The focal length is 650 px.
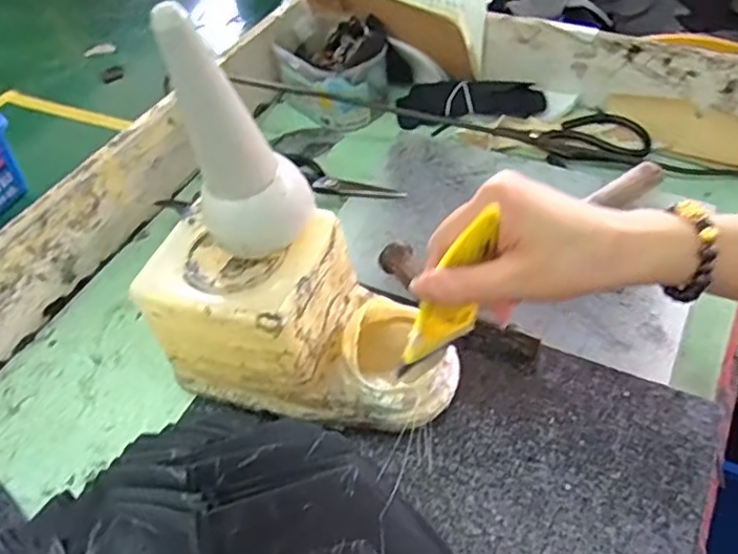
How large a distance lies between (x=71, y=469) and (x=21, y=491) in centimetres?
3.6

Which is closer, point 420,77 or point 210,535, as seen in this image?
point 210,535

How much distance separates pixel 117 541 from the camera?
33.2 centimetres

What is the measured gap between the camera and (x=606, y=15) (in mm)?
1873

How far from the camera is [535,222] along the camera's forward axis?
329 mm

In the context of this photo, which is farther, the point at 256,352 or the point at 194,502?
the point at 256,352

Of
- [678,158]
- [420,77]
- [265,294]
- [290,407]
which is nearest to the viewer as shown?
[265,294]

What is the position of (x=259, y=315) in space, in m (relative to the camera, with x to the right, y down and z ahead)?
(-0.063, 0.022, 0.370)

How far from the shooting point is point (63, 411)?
501mm

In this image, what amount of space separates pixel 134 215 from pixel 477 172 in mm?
322

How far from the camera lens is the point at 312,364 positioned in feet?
1.352

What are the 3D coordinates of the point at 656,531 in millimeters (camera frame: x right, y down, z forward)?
(169, 149, 379)

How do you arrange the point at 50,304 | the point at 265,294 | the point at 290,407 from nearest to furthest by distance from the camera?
the point at 265,294, the point at 290,407, the point at 50,304

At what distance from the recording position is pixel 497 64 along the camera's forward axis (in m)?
0.698

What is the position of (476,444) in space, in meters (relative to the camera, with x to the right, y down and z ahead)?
(0.071, 0.110, 0.426)

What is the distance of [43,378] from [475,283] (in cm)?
37.6

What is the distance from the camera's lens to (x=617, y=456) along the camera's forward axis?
0.411 meters

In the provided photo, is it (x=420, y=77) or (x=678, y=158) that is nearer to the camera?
(x=678, y=158)

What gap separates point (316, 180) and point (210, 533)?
0.373 meters

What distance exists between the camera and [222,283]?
1.313 feet

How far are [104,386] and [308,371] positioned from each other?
0.202m

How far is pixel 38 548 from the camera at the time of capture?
395mm

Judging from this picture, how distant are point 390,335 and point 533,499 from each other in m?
0.141
